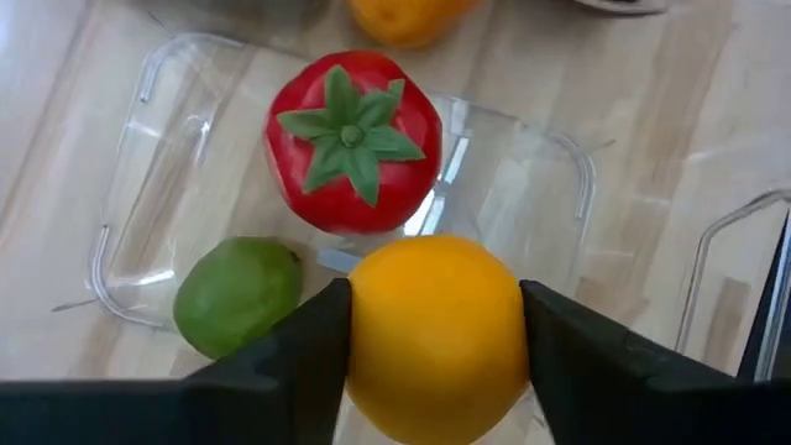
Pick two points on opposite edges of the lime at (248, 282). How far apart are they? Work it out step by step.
Real size: about 5.2 cm
Endpoints: (183, 336), (291, 248)
Size in the image = sqrt((291 - 183)^2 + (336 - 248)^2) = 139 px
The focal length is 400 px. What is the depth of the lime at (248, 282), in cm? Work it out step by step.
Depth = focal length * real size / size in the image = 400 * 5.2 / 139 = 15.0 cm
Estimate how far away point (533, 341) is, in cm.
9.3
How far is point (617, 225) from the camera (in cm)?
20.7
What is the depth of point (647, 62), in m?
0.210
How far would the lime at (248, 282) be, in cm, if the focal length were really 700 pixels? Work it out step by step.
Depth = focal length * real size / size in the image = 700 * 5.2 / 139 = 26.2 cm
